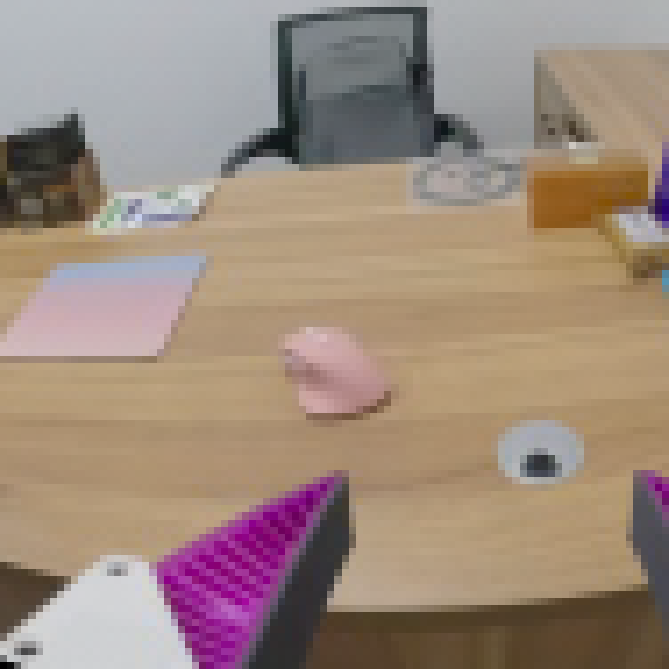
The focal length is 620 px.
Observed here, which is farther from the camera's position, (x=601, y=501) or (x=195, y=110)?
(x=195, y=110)

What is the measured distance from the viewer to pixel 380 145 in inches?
57.15

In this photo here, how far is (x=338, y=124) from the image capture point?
1472 millimetres

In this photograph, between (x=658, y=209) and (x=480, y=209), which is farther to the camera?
(x=480, y=209)

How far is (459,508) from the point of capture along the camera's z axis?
0.443 meters

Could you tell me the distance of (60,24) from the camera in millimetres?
1947

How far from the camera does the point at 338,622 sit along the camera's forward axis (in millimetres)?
403

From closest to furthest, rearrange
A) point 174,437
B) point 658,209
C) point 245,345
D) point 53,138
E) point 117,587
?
1. point 117,587
2. point 174,437
3. point 245,345
4. point 658,209
5. point 53,138

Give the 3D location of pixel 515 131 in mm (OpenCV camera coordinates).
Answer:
(608, -692, 1984)

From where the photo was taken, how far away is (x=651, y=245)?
0.614 meters

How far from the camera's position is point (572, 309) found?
60.0 cm

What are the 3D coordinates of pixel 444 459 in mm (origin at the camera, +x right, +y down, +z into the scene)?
(84, 100, 484)

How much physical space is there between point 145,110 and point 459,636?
2.120 metres

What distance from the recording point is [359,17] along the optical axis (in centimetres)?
153.4

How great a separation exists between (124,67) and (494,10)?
1321 mm

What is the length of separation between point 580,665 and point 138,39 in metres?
2.190

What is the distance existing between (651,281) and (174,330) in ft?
1.742

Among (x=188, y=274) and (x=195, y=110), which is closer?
(x=188, y=274)

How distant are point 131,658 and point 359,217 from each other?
0.785m

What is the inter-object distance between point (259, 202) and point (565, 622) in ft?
2.363

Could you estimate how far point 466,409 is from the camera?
52.1 cm

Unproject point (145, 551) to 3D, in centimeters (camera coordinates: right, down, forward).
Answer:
(-15.5, 17.2, 45.4)

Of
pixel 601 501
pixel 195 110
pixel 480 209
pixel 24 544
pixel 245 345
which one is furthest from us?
pixel 195 110
